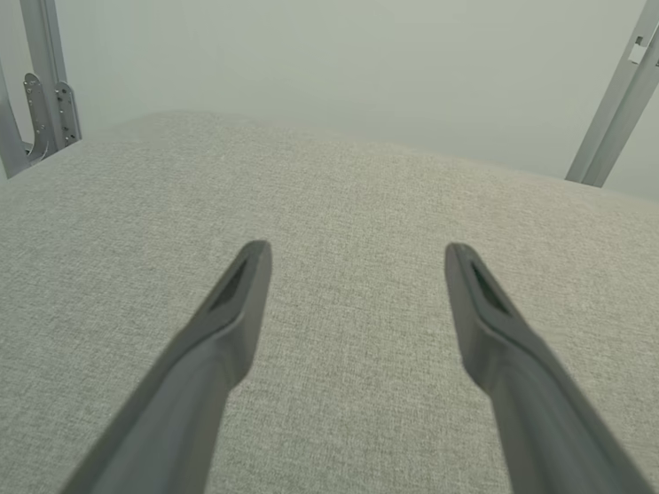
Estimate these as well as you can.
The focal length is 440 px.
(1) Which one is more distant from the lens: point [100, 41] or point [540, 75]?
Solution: My answer is point [100, 41].
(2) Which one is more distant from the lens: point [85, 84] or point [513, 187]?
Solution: My answer is point [85, 84].
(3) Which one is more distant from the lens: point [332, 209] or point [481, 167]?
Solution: My answer is point [481, 167].
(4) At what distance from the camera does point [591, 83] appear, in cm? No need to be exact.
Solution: It's roughly 66 centimeters from the lens.
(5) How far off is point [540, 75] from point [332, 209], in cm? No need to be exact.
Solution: About 54 centimeters, straight-line.
